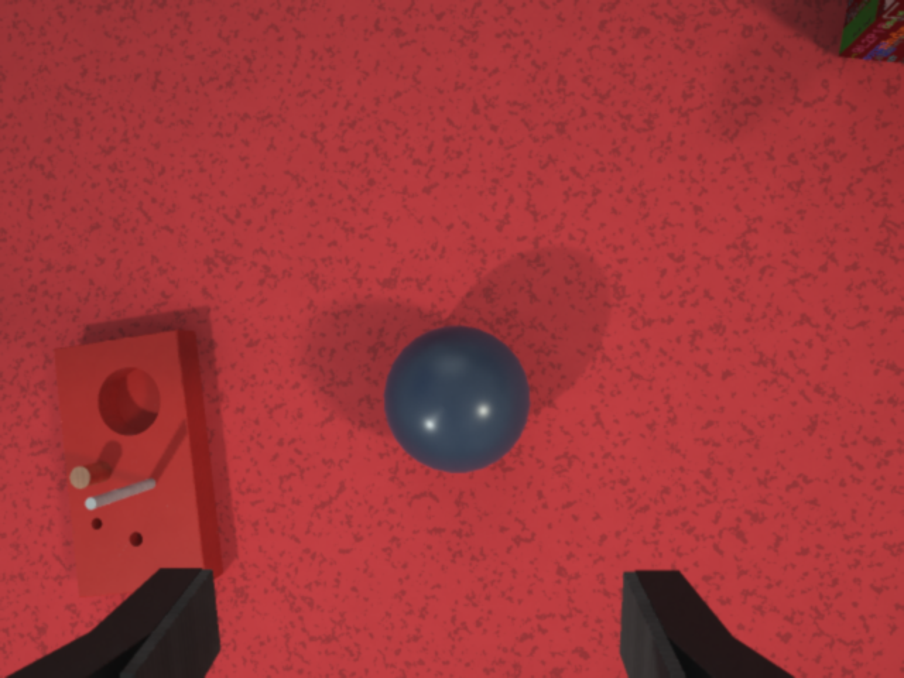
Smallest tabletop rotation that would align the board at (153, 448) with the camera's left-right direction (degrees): 82 degrees
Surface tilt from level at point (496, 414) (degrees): 37 degrees
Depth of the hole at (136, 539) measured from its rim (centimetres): 0.5 cm
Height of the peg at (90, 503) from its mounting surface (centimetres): 3.5 cm
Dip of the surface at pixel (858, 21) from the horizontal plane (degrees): 90 degrees
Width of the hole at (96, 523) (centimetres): 0.5 cm
